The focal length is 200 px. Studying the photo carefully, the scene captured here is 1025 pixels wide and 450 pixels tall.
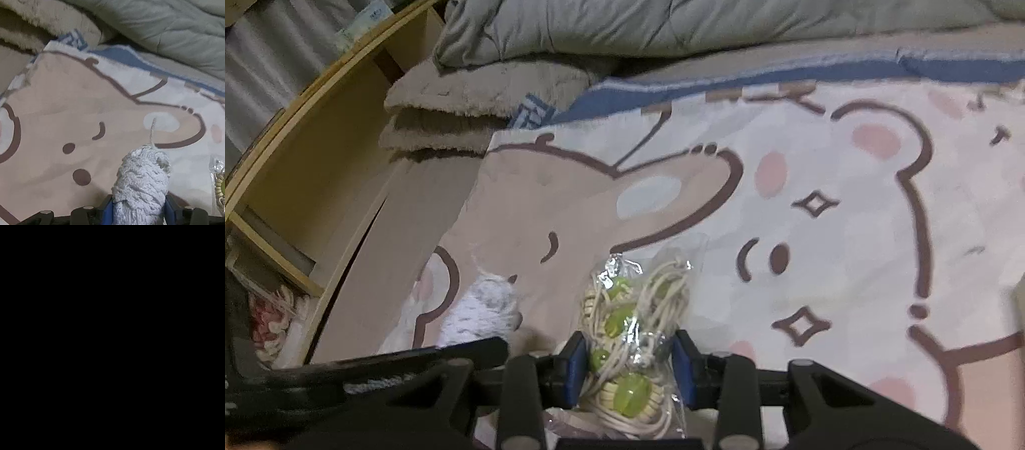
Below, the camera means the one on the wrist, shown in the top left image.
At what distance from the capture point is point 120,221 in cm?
11.6

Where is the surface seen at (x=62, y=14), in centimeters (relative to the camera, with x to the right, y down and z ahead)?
(-13.5, -25.9, 45.3)

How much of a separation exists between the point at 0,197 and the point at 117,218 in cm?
16.4

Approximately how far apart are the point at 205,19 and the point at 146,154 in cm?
74.9

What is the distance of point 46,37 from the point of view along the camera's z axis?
46.1 cm

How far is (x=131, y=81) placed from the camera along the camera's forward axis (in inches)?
15.70

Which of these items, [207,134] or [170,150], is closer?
[170,150]

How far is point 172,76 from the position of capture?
44.6cm

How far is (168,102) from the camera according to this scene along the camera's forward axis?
0.380 metres

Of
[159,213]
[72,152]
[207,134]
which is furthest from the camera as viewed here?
[207,134]

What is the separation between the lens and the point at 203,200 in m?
0.240

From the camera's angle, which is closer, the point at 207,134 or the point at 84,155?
the point at 84,155

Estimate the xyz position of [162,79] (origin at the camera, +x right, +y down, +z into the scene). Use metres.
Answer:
(0.107, -0.075, 0.419)

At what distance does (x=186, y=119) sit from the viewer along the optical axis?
354 millimetres

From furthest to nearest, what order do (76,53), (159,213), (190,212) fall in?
(76,53)
(159,213)
(190,212)

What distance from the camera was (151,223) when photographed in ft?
0.360

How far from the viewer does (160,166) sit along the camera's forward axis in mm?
140

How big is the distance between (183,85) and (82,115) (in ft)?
0.780

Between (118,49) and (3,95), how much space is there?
27.1cm

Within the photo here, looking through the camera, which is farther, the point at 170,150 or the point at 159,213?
the point at 170,150

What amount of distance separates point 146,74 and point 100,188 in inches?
10.77

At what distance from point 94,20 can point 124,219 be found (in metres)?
0.539

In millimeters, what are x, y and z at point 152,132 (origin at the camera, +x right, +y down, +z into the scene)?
(66, 33, 321)
